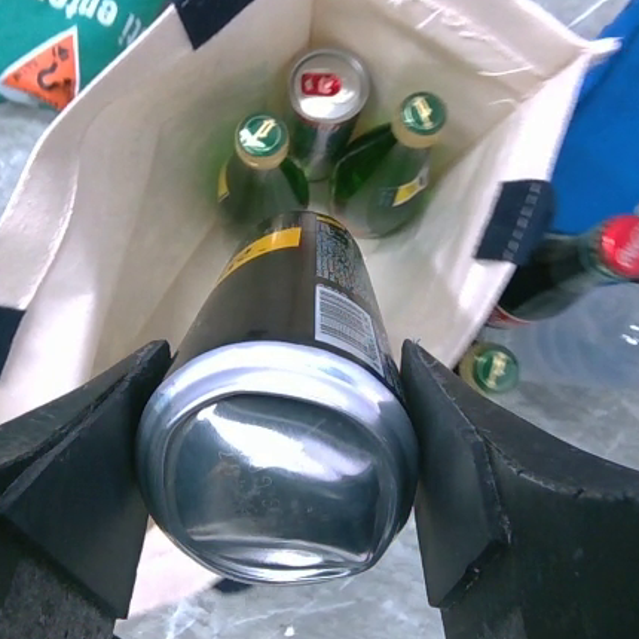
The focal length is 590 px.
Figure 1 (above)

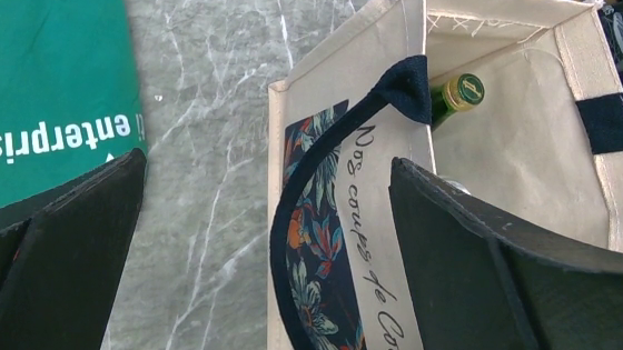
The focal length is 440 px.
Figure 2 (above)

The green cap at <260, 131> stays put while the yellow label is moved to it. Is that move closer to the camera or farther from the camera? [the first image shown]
farther
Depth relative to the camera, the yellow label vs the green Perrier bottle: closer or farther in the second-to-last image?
closer
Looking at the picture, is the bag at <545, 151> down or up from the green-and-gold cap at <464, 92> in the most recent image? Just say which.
down
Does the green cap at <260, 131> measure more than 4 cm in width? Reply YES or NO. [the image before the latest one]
NO
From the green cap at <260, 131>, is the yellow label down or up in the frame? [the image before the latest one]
down
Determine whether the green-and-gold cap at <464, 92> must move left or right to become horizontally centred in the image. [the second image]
left
